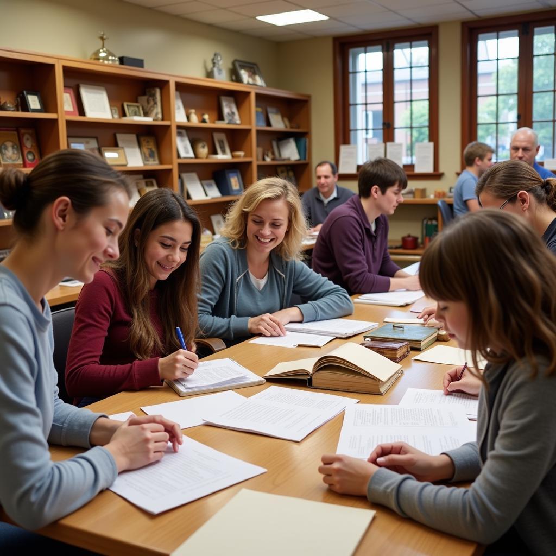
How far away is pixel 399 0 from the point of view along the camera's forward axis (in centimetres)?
537

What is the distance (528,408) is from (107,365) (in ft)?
3.97

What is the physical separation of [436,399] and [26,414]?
3.36ft

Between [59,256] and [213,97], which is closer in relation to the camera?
[59,256]

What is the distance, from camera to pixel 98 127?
4680mm

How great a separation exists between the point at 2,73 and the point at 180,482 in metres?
3.52

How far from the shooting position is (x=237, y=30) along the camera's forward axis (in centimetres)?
632

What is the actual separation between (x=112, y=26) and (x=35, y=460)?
4545mm

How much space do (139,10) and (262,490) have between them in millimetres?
4842

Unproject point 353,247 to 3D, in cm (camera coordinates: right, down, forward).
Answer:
(39, -16, 331)

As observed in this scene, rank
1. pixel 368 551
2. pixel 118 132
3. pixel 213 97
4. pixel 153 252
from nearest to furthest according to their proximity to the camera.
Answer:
pixel 368 551, pixel 153 252, pixel 118 132, pixel 213 97

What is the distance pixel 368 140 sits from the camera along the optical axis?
6.95 m

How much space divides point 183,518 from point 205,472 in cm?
17

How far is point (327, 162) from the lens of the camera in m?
6.07

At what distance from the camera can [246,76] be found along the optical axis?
6.32 meters

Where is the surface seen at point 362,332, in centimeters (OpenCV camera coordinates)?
(31, 20, 237)

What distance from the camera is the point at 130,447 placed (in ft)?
4.12

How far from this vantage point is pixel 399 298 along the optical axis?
2.99 meters

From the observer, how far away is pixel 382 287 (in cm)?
322

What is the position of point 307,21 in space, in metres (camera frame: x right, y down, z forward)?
(0.28, -2.44, 6.07)

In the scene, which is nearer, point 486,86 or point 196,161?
point 196,161

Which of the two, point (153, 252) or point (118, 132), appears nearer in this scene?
point (153, 252)

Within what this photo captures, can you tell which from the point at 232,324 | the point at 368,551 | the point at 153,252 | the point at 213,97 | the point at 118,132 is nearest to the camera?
the point at 368,551
